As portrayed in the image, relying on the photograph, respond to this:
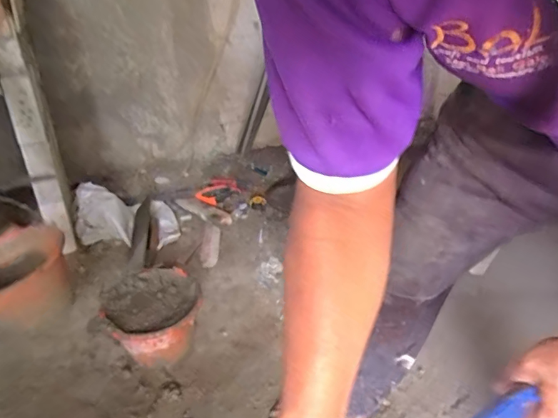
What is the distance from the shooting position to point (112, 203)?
5.028 ft

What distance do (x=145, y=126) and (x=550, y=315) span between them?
1.530m

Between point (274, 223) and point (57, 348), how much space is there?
2.480 feet

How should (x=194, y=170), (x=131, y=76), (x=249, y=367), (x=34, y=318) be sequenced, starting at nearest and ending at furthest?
(x=34, y=318) → (x=249, y=367) → (x=131, y=76) → (x=194, y=170)

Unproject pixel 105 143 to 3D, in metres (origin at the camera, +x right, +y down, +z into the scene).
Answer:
(-0.649, -0.245, 1.713)

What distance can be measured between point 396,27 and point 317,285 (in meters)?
0.199

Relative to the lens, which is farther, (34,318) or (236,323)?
(236,323)

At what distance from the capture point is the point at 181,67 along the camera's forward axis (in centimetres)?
171.0

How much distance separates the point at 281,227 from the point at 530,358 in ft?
3.738

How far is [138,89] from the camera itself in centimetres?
168.5

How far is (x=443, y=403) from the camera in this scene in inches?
39.04

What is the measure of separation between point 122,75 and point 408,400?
138.3 cm

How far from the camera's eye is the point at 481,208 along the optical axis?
0.603 meters

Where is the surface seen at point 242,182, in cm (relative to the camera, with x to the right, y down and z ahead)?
(-14.1, -10.2, 176.3)

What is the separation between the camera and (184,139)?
6.155 ft

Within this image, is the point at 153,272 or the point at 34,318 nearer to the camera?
the point at 34,318

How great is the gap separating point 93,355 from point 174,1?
115.0cm

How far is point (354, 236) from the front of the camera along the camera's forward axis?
1.235 ft

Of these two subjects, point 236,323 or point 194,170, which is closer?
point 236,323

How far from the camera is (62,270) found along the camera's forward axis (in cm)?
96.0

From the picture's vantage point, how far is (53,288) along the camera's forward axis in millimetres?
956

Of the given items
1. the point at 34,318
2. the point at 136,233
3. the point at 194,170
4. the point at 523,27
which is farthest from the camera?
the point at 194,170

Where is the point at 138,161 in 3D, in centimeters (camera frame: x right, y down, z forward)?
(-56.3, -19.2, 183.5)
